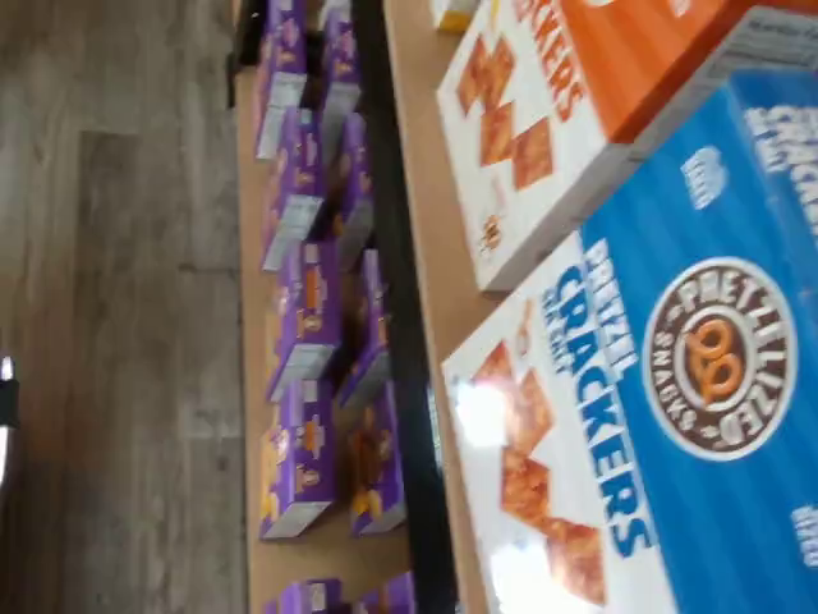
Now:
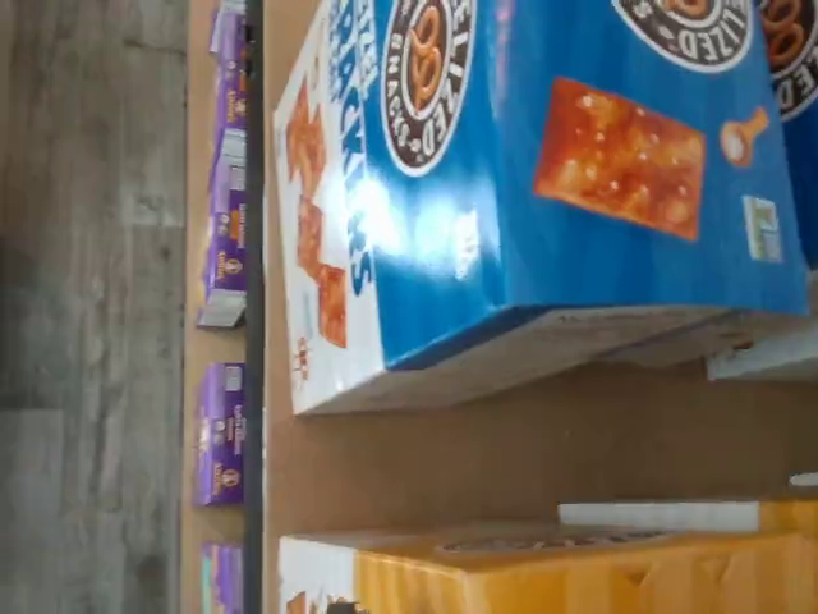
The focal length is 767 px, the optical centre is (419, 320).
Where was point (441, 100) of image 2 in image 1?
[748, 400]
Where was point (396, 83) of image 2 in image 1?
[669, 373]
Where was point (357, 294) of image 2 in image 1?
[624, 555]
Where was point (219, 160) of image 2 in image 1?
[284, 372]
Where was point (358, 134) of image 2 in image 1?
[610, 409]
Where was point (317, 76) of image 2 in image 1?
[527, 345]
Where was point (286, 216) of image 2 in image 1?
[472, 462]
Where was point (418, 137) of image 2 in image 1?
[713, 425]
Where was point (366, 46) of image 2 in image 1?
[614, 336]
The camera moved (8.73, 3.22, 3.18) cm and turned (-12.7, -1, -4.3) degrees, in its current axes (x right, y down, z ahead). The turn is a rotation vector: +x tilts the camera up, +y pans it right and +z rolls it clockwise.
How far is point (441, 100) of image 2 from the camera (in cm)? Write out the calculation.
Same point in image 1: (748, 400)
Lens distortion: small
With the camera's turn undone = (748, 400) rotated by (12.7, 1, 4.3) degrees = (763, 255)
Disparity in x = 763 - 441 = 322 px
Pixels from centre = 763 - 419 = 344 px
Depth = (focal length · move right - pixels from centre · move ahead) / disparity = (767 · 8.73 - 344 · 3.18) / 322 = (6695.91 - 1093.92) / 322 = 5601.99 / 322 = 17.4 cm
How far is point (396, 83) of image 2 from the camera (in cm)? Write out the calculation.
Same point in image 1: (669, 373)
Lens distortion: small
With the camera's turn undone = (669, 373) rotated by (12.7, 1, 4.3) degrees = (687, 221)
Disparity in x = 687 - 396 = 291 px
Pixels from centre = 687 - 419 = 268 px
Depth = (focal length · move right - pixels from centre · move ahead) / disparity = (767 · 8.73 - 268 · 3.18) / 291 = (6695.91 - 852.24) / 291 = 5843.67 / 291 = 20.1 cm
